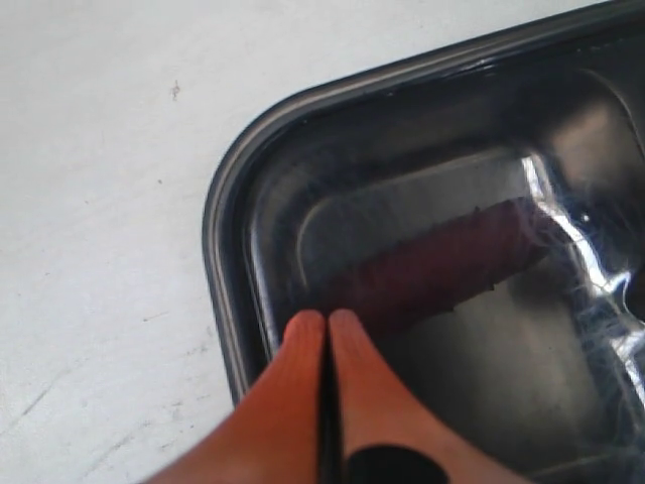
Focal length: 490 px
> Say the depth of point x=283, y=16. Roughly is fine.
Roughly 188mm.
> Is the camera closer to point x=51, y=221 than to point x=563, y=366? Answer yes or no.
No.
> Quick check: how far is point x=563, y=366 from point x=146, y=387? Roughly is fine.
Roughly 139mm.
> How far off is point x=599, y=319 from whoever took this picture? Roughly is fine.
Roughly 159mm.
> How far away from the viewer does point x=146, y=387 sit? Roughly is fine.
Roughly 175mm.
